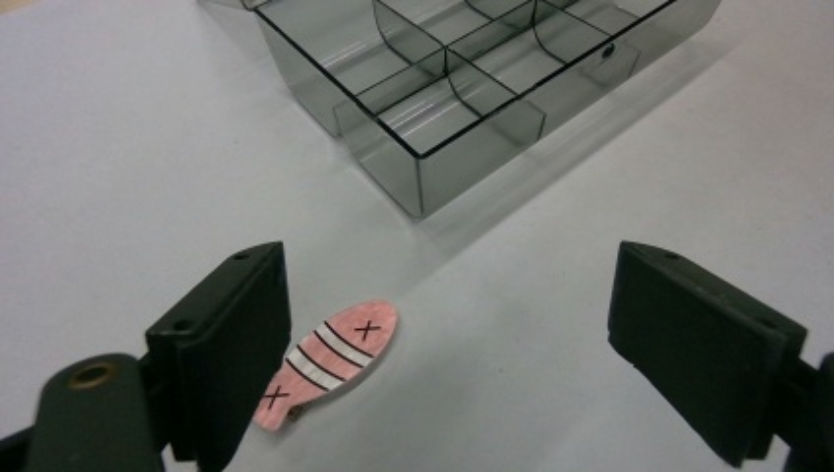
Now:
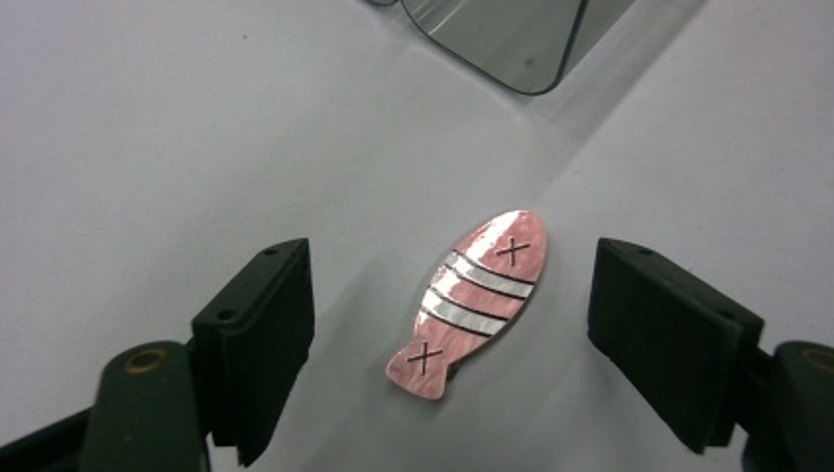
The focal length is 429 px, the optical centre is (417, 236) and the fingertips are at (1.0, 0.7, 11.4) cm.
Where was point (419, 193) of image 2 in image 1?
[317, 275]
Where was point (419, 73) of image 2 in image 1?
[347, 189]
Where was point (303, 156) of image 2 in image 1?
[244, 234]
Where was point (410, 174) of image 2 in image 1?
[315, 260]
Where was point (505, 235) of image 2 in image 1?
[365, 317]
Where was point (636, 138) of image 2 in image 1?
[489, 262]
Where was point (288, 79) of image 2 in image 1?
[254, 177]
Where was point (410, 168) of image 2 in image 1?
[317, 256]
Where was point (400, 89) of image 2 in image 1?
[329, 197]
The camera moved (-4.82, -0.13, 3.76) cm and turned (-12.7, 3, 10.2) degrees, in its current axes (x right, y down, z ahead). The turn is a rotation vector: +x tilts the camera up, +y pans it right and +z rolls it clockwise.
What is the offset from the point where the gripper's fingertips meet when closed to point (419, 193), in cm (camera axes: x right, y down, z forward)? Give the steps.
In image 1: (317, 275)
Lens distortion: small
Corrected for the turn = (317, 275) rotated by (12.7, -3, -10.2) degrees = (293, 199)
Shift in x = 293 - 419 = -126 px
Pixels from centre = 293 - 417 = -124 px
Depth = (focal length * move right - pixels from centre * move ahead) / shift = (429 * (-4.82) - (-124) * 3.76) / (-126) = (-2067.78 - (-466.24)) / (-126) = -1601.54 / (-126) = 12.7 cm
Right of the camera = (x - centre x) * depth / focal length = (419 - 417) * 12.7 / 429 = 0.1 cm
Down from the camera = (y - centre y) * depth / focal length = (193 - 236) * 12.7 / 429 = -1.3 cm
Offset = (right, down, depth) - fingertips = (0.1, -1.3, 12.7) - (1.0, 0.7, 11.4) = (-0.9, -2.0, 1.3) cm
Between the fingers? no
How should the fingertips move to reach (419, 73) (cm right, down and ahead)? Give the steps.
In image 1: (347, 189)
Lens distortion: small
Corrected for the turn = (347, 189) rotated by (12.7, -3, -10.2) degrees = (303, 105)
Shift in x = 303 - 419 = -116 px
Pixels from centre = 303 - 417 = -114 px
Depth = (focal length * move right - pixels from centre * move ahead) / shift = (429 * (-4.82) - (-114) * 3.76) / (-116) = (-2067.78 - (-428.64)) / (-116) = -1639.14 / (-116) = 14.1 cm
Right of the camera = (x - centre x) * depth / focal length = (419 - 417) * 14.1 / 429 = 0.1 cm
Down from the camera = (y - centre y) * depth / focal length = (73 - 236) * 14.1 / 429 = -5.4 cm
Offset = (right, down, depth) - fingertips = (0.1, -5.4, 14.1) - (1.0, 0.7, 11.4) = (-0.9, -6.1, 2.7) cm
Between the fingers? no
